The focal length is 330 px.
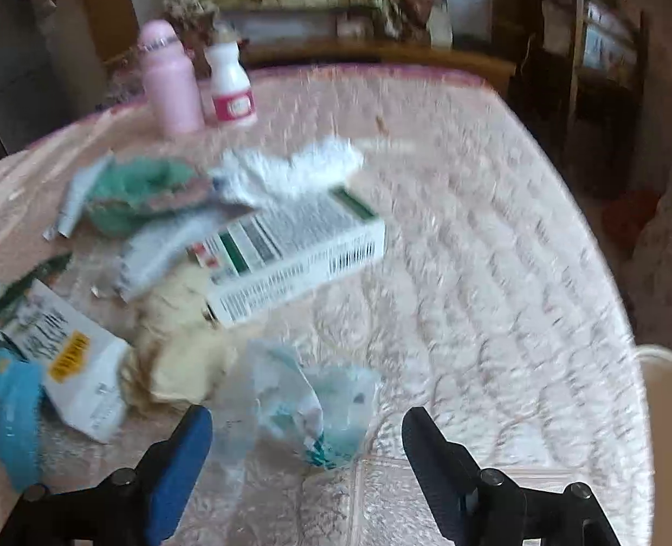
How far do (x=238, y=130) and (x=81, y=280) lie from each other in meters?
0.25

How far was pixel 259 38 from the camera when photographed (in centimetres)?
132.8

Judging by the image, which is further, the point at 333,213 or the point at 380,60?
the point at 380,60

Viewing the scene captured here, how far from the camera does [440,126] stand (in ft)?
1.15

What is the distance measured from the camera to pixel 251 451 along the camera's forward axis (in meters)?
0.12

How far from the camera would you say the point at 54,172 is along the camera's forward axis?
41.2 cm

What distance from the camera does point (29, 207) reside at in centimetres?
33.5

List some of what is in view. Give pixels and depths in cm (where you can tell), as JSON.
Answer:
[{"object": "crumpled clear plastic bag", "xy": [314, 404]}, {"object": "white-and-green box", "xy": [292, 253], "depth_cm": 16.5}]

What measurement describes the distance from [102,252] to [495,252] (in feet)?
0.98

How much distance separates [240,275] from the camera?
0.16 meters

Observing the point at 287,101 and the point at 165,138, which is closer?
the point at 165,138

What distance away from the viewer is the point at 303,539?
97 mm

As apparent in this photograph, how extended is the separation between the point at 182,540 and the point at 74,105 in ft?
7.92

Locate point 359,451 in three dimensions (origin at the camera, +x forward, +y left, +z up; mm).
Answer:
(123, -11, -73)

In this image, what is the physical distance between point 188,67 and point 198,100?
0.164 feet

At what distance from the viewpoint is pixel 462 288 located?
18.2 cm

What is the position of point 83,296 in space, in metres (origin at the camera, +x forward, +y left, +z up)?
(0.195, 0.185, -0.011)

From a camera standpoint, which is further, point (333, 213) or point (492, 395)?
point (333, 213)
